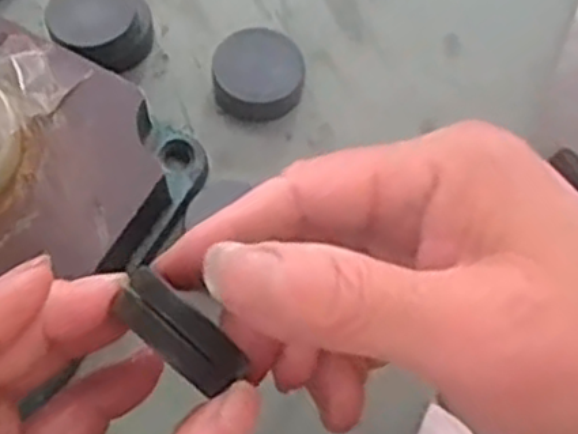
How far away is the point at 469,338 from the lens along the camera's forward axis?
17.9cm

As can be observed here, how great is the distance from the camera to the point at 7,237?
26.7 centimetres

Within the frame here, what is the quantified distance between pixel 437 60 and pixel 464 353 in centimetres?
18.4

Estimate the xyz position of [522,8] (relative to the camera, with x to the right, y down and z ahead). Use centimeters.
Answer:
(8.8, -8.0, 35.5)

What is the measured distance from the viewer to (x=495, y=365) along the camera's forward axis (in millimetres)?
180

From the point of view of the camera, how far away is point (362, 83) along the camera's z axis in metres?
0.338

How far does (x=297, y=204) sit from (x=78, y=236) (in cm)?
8.7

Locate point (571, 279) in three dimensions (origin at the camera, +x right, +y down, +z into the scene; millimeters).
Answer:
(54, 12, 185)

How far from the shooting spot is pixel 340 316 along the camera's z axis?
7.19 inches

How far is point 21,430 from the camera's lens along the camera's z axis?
20.8 cm

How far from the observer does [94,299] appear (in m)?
0.198

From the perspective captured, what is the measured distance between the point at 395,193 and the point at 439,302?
0.035 meters

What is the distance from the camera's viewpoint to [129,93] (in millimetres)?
292

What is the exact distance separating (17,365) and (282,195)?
0.234ft

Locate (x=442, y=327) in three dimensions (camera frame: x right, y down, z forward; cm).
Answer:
(2.8, 2.1, 18.0)

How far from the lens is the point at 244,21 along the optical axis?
345 millimetres
